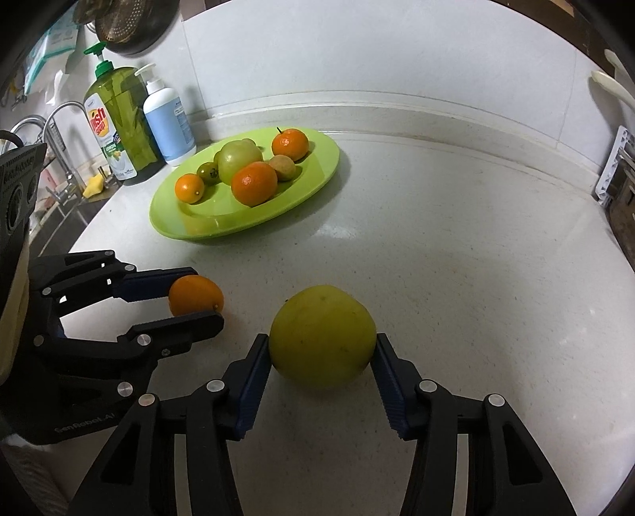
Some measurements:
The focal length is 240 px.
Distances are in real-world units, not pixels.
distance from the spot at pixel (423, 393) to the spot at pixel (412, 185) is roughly 21 centimetres
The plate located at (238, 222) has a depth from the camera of 19 centimetres.
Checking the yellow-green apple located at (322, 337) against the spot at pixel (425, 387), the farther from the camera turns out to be the yellow-green apple located at (322, 337).
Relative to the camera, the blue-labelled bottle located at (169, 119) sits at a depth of 26 centimetres.
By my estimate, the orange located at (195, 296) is 12 centimetres from the camera.
